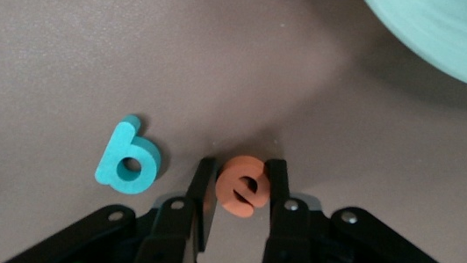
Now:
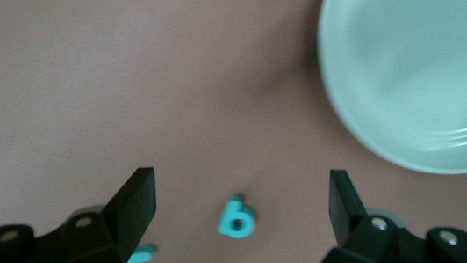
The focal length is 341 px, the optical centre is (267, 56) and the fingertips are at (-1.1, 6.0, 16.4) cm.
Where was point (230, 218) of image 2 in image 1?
[117, 156]
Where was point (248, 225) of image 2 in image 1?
[145, 171]
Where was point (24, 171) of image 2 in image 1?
out of view
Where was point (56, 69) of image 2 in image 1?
out of view
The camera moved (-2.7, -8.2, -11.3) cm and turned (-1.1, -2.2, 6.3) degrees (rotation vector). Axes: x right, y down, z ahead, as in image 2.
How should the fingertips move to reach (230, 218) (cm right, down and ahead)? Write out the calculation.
Same point in image 1: (117, 156)
Lens distortion: small
Corrected for the turn = (117, 156) rotated by (1.1, 2.2, -6.3) degrees = (144, 162)
Disparity in x = 144 − 230 = -86 px
Pixels from centre = 144 − 267 = -123 px
Depth = (focal length × move right − pixels from centre × move ahead) ÷ disparity = (341 × (-2.7) − (-123) × (-11.3)) ÷ (-86) = (-920.7 − 1389.9) ÷ (-86) = -2310.6 ÷ (-86) = 26.9 cm
Right of the camera = (x − centre x) × depth ÷ focal length = (230 − 267) × 26.9 ÷ 341 = -2.9 cm
Down from the camera = (y − centre y) × depth ÷ focal length = (218 − 56) × 26.9 ÷ 341 = 12.8 cm
From the fingertips = (right, down, depth) − fingertips = (-2.9, 12.8, 26.9) − (-1.1, 6.0, 16.4) = (-1.8, 6.8, 10.5) cm
Between the fingers? no
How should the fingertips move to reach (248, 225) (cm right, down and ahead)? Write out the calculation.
Same point in image 1: (145, 171)
Lens distortion: small
Corrected for the turn = (145, 171) rotated by (1.1, 2.2, -6.3) degrees = (173, 174)
Disparity in x = 173 − 248 = -75 px
Pixels from centre = 173 − 267 = -94 px
Depth = (focal length × move right − pixels from centre × move ahead) ÷ disparity = (341 × (-2.7) − (-94) × (-11.3)) ÷ (-75) = (-920.7 − 1062.2) ÷ (-75) = -1982.9 ÷ (-75) = 26.4 cm
Right of the camera = (x − centre x) × depth ÷ focal length = (248 − 267) × 26.4 ÷ 341 = -1.5 cm
Down from the camera = (y − centre y) × depth ÷ focal length = (225 − 56) × 26.4 ÷ 341 = 13.1 cm
From the fingertips = (right, down, depth) − fingertips = (-1.5, 13.1, 26.4) − (-1.1, 6.0, 16.4) = (-0.4, 7.1, 10.0) cm
Between the fingers? no
